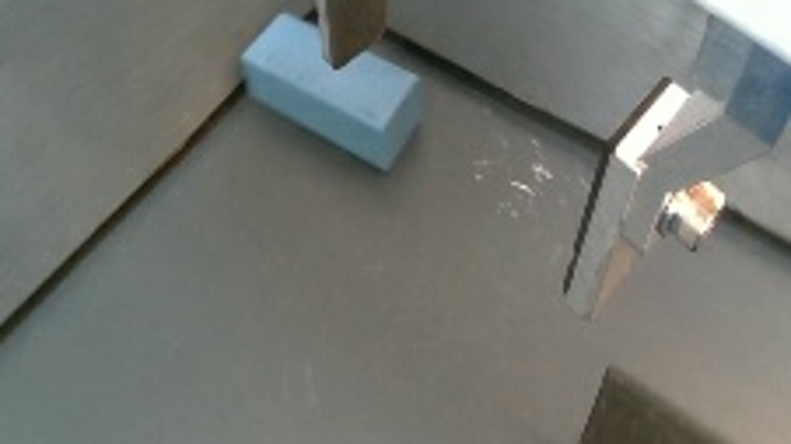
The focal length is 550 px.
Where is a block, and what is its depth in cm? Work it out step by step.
Position in the image: (369, 106)
Endpoints: (253, 42), (412, 130)
Size in the image = sqrt((412 - 253)**2 + (130 - 42)**2) = 182 px
Physical size ~ 10.5 cm
Distance from the camera = focal length * physical size / size in the image = 550 * 10.5 / 182 = 31.7 cm
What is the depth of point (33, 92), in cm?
27.0
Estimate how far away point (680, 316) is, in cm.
26.8
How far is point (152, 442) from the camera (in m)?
0.240
